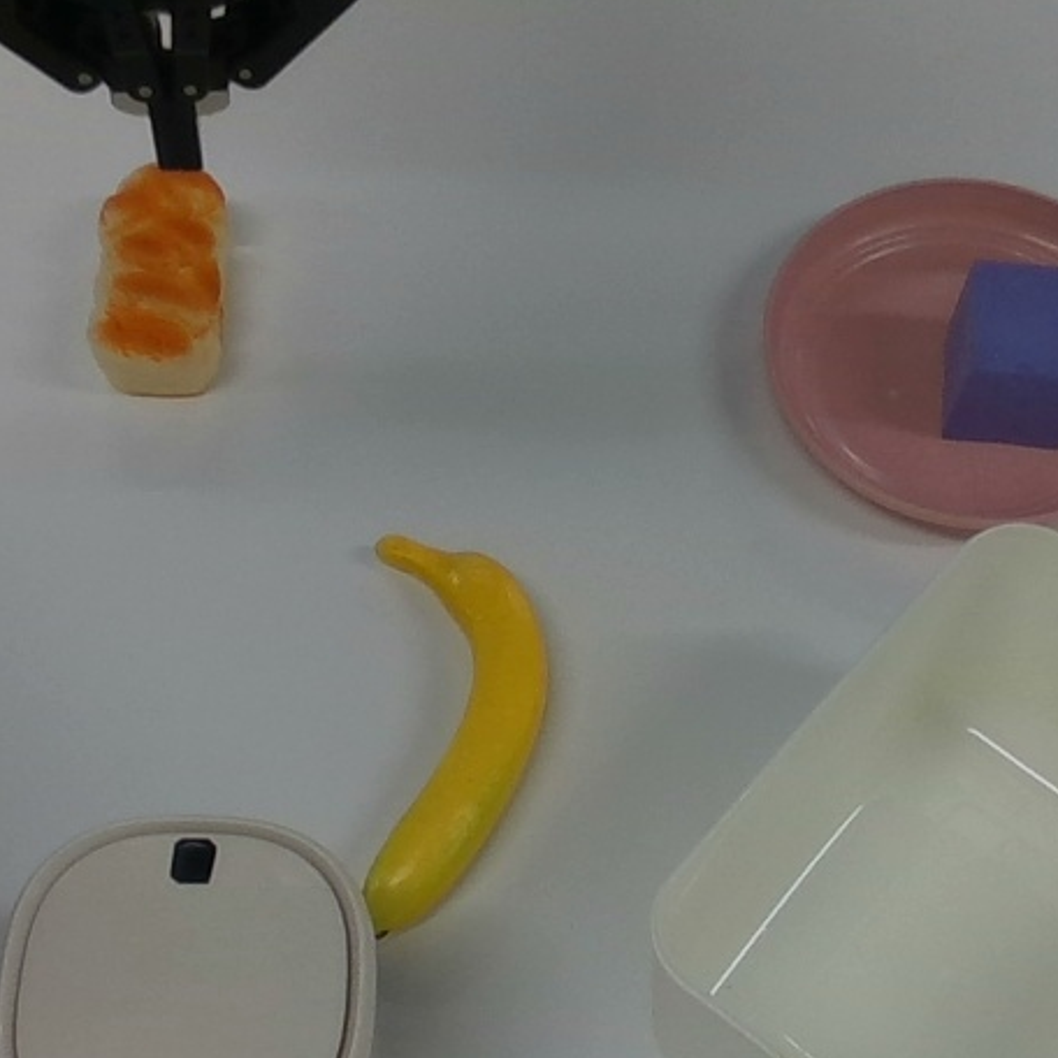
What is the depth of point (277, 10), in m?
0.632
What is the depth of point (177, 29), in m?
0.623
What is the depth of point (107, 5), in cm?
61.3
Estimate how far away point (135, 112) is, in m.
0.671
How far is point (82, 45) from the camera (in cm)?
64.4
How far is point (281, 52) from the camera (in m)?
0.643
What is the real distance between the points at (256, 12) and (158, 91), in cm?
4.0
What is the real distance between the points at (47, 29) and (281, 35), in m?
0.071
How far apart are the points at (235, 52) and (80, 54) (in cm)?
4.8
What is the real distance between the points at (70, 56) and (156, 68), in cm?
3.1
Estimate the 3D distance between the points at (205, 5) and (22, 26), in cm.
5.8
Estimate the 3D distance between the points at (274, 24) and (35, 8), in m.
0.072
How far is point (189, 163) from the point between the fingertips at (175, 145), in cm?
1.3
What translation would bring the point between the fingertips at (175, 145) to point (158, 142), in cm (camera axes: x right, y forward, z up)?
-0.2, -1.8, -0.5
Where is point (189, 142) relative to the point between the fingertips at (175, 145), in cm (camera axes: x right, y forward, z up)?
0.7, -1.7, -0.4
